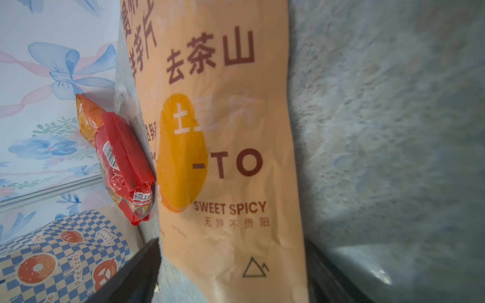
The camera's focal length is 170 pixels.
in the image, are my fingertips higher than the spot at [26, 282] Yes.
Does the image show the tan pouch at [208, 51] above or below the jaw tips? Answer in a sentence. The tan pouch at [208, 51] appears above the jaw tips in the image.
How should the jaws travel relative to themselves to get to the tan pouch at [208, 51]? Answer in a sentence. Relative to the jaws and in their own frame, the tan pouch at [208, 51] is 0.5 inches left, 3.6 inches up and 1.0 inches forward.
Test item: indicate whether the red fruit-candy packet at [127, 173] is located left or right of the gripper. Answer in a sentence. Relative to my fingers, the red fruit-candy packet at [127, 173] is on my left.
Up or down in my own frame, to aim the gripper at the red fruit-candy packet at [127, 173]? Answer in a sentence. To aim directly at the red fruit-candy packet at [127, 173], the end effector must shift, in its own frame, down.
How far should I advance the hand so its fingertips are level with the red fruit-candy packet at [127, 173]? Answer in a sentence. Projected onto the approach axis, the distance from the fingertips to the red fruit-candy packet at [127, 173] comes to 5.8 inches.
